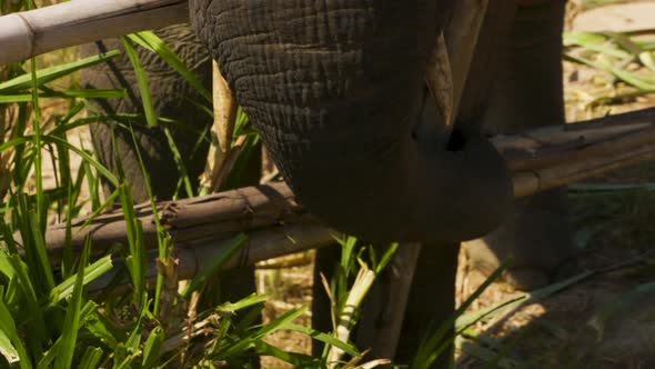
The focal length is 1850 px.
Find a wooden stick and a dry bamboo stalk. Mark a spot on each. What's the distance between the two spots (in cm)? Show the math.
Wooden stick: pixel (242, 257), depth: about 316.2 cm
Dry bamboo stalk: pixel (190, 219), depth: about 308.7 cm
Gap in the image plane: about 10.6 cm
Depth gap = 316.2 - 308.7 = 7.5 cm
Distance = sqrt(gap in the image plane^2 + depth gap^2) = sqrt(10.6^2 + 7.5^2) = 13.0 cm
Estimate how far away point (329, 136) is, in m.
2.67
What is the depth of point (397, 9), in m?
2.58
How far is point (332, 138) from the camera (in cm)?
267.5
